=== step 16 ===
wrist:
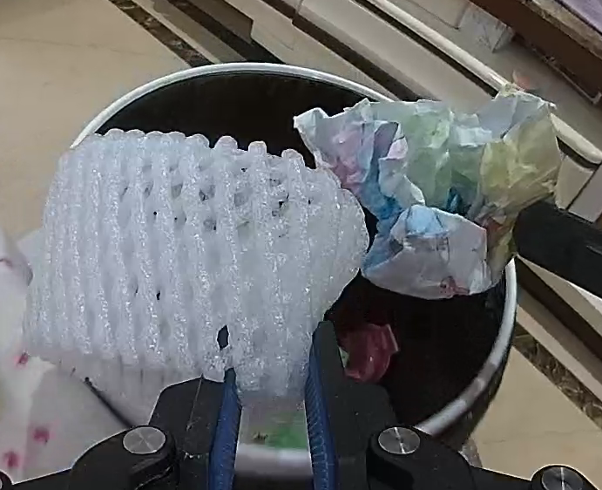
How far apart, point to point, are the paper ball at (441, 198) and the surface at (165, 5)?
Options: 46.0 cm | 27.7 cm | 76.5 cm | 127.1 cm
127.1 cm
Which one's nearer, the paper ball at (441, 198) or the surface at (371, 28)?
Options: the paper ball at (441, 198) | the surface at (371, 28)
the paper ball at (441, 198)
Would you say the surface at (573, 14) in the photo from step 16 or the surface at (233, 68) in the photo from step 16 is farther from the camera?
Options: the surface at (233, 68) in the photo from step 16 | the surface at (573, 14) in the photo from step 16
the surface at (573, 14) in the photo from step 16
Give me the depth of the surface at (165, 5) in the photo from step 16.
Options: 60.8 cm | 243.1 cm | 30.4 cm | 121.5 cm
121.5 cm
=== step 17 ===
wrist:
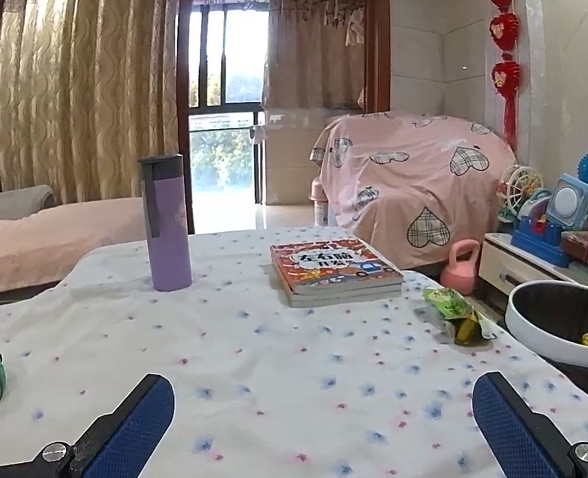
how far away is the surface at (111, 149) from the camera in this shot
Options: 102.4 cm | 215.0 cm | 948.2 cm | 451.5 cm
215.0 cm
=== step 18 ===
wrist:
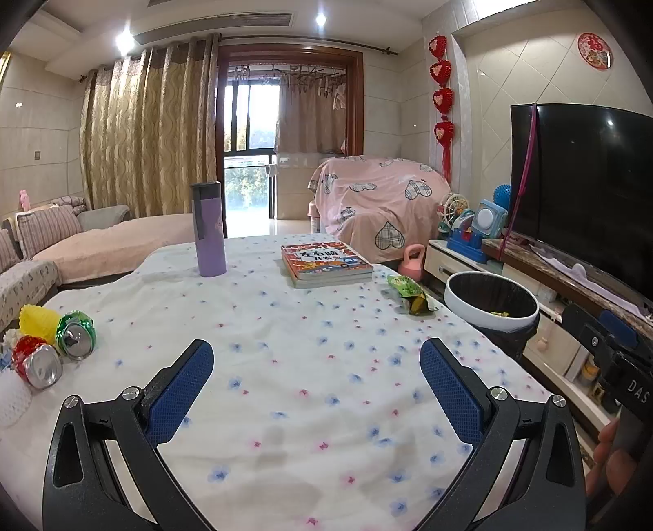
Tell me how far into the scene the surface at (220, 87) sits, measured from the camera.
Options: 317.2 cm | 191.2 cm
191.2 cm
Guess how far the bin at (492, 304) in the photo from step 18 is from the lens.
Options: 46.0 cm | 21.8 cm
46.0 cm
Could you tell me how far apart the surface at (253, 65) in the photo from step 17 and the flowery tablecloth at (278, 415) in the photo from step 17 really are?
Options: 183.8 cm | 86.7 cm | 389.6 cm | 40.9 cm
389.6 cm
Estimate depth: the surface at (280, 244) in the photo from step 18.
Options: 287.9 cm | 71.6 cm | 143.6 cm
71.6 cm
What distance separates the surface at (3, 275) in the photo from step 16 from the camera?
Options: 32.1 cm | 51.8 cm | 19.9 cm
19.9 cm
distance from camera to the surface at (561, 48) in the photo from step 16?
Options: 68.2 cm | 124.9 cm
68.2 cm
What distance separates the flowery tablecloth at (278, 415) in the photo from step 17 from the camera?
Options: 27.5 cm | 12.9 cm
27.5 cm
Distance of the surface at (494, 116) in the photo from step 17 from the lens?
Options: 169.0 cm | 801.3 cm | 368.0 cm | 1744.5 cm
169.0 cm
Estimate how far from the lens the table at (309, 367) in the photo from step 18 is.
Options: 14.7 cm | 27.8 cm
27.8 cm
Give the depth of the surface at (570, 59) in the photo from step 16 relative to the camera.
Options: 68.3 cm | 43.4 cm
68.3 cm
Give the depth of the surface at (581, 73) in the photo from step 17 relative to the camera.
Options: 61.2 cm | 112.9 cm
112.9 cm
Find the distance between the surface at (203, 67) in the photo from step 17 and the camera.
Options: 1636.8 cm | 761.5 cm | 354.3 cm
354.3 cm
